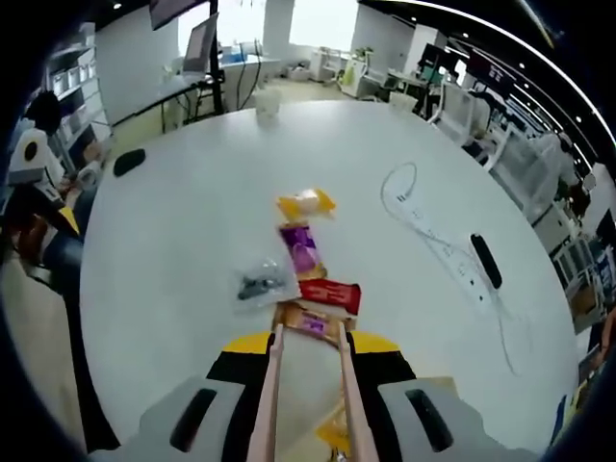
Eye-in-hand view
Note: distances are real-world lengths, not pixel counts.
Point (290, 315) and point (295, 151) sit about 31.6 cm from each other.
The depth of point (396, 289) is 24.5 cm.
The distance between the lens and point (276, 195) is 31.1 cm.
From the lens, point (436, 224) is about 32.4 cm away.
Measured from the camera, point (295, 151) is 38.7 cm away.
